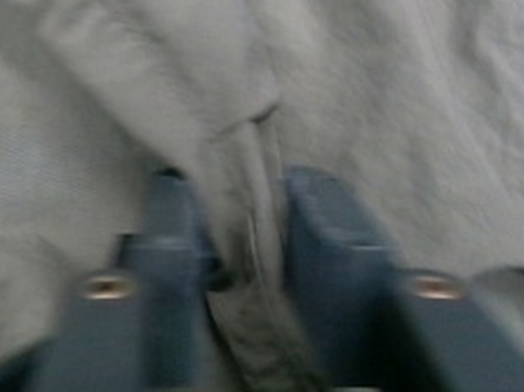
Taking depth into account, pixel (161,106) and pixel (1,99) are 1.5 inches apart.
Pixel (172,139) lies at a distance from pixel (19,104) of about 1.5 inches.
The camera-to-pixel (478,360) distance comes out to 2.4 inches.
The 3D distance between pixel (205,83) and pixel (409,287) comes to 2.7 inches.
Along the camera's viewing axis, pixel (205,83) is 4.7 inches out.
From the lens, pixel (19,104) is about 4.5 inches away.
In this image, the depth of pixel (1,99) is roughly 4.5 inches.
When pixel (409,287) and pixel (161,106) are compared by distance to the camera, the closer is pixel (409,287).
